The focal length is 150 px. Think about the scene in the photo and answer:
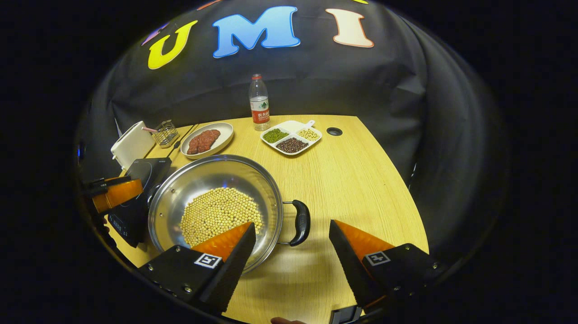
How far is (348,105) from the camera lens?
52.9cm

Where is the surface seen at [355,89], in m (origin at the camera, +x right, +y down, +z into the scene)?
(0.263, -0.351, 0.463)

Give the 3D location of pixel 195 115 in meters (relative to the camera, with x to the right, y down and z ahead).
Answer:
(-0.456, -0.279, 0.562)

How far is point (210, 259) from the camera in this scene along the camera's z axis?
62mm

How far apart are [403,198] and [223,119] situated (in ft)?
2.45

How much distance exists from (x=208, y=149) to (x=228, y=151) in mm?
76

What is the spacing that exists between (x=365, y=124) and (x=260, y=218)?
0.61 meters

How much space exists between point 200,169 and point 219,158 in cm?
5.6

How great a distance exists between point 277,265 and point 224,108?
25.92 inches

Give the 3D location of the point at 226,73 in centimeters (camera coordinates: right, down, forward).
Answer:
(-25.0, -41.7, 42.6)

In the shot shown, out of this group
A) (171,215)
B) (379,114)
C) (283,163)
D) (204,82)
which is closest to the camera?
(171,215)

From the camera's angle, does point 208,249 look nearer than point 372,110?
Yes

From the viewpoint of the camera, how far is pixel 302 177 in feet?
1.07

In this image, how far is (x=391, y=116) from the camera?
504 millimetres

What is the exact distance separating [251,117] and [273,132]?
22.2cm

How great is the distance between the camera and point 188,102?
0.50 m

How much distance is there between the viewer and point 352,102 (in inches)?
20.23

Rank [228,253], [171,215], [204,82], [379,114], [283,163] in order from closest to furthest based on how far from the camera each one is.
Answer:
[228,253], [171,215], [283,163], [204,82], [379,114]

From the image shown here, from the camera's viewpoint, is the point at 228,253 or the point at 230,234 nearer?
the point at 228,253

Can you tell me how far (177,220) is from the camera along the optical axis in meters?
0.22

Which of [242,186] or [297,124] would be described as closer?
[242,186]

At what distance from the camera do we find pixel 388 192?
26.9cm

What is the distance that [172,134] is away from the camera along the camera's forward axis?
489 mm
